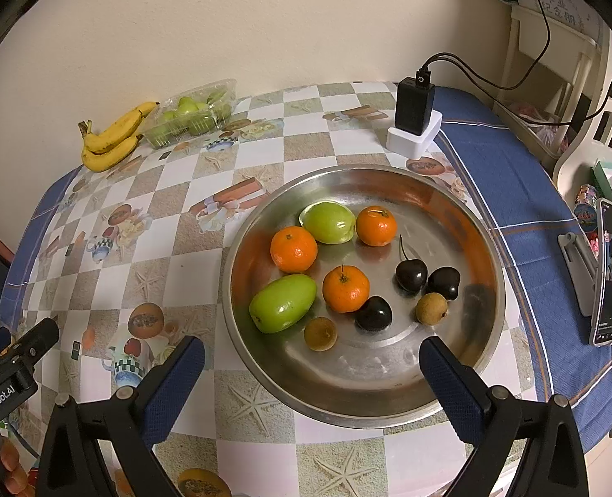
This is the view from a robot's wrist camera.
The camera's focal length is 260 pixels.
[INFO] depth of the spot at 230,217: 27.6 centimeters
[INFO] the spot at 378,88 to the spot at 228,430 straight line: 54.9 centimeters
[INFO] larger camera distance the spot at 228,430 or the spot at 402,130: The spot at 402,130
[INFO] estimated 3D distance, the spot at 512,287 to the spot at 202,433: 31.5 centimeters
[INFO] the spot at 512,287 z distance from camera: 18.9 centimeters
